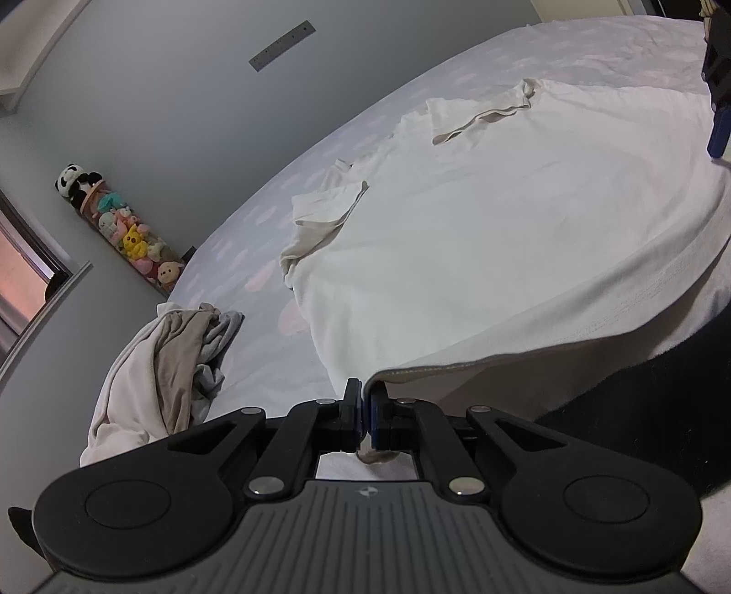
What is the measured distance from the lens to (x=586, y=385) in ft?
0.506

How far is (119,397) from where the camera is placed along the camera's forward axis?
34.6 centimetres

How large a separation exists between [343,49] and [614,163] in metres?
2.021

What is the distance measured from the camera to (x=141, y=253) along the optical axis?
199.5 cm

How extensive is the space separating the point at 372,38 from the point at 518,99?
5.747 feet

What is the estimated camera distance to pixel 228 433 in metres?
0.088

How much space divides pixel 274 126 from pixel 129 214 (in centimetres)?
120.4

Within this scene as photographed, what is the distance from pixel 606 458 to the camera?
0.202ft

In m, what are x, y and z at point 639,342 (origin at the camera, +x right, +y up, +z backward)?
(0.151, -0.020, -0.145)

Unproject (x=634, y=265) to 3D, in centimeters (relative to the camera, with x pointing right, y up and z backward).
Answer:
(15.0, 2.3, -14.8)

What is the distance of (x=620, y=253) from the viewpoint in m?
0.190

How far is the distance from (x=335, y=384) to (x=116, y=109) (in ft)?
8.180

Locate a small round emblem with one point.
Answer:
(367, 492)

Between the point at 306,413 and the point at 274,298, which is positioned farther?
the point at 274,298

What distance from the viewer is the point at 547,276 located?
0.722ft

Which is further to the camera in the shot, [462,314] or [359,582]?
[462,314]

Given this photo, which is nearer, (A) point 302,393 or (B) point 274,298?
(A) point 302,393

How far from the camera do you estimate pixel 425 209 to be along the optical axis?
1.235 ft
